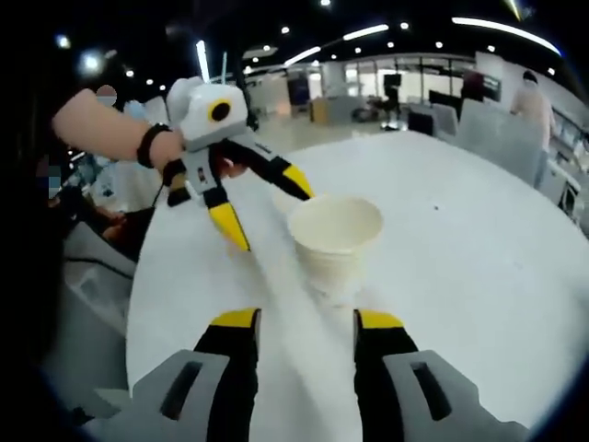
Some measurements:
range to the point at (167, 261)	29.6 centimetres
sensor-to-point at (427, 285) distance	20.2 centimetres
the point at (466, 164) camera range	49.5 centimetres
